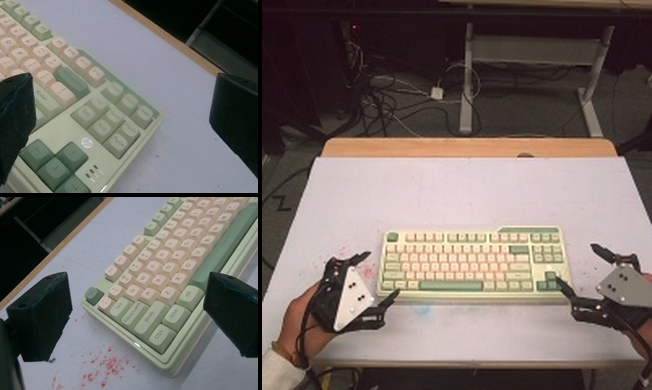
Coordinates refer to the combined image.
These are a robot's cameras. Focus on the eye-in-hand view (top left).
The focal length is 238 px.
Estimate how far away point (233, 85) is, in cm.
8.5
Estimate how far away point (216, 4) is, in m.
1.492
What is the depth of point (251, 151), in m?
0.077
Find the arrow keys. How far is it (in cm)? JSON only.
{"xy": [54, 167], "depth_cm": 16.9}
